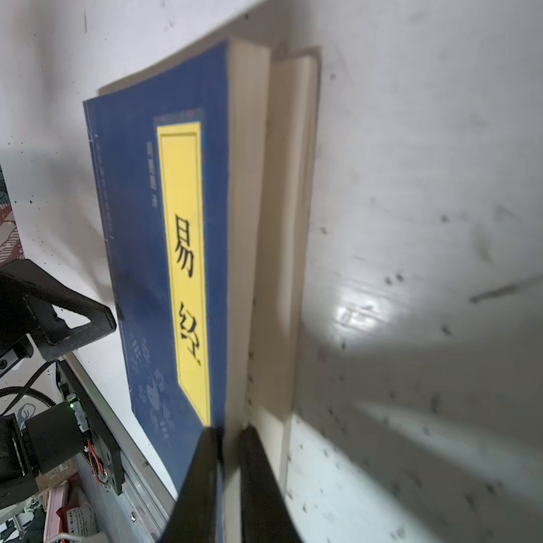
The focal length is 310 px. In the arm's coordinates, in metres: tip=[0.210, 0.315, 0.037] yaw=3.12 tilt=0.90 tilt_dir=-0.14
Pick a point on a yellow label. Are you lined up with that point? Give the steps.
Yellow label: pixel (178, 136)
Spot straight below the gripper: (273, 405)
Gap right in the picture: about -0.026 m
Gap up in the picture: about 0.081 m
Picture right, in the arm's axes = (cos(yaw), sin(yaw)) = (cos(3.12), sin(3.12)) = (-1.000, 0.022)
Picture up, in the arm's axes = (-sin(yaw), cos(yaw)) = (-0.022, -1.000)
Move = gap right * picture right + gap up * picture up = -0.026 * (-1.000, 0.022) + 0.081 * (-0.022, -1.000) = (0.024, -0.082) m
New position = tip + move = (0.210, 0.315) + (0.024, -0.082) = (0.234, 0.233) m
Length of the move = sqrt(0.024^2 + (-0.082)^2) = 0.085 m
Lined up (within 0.02 m)? 0.085 >= 0.02, so no
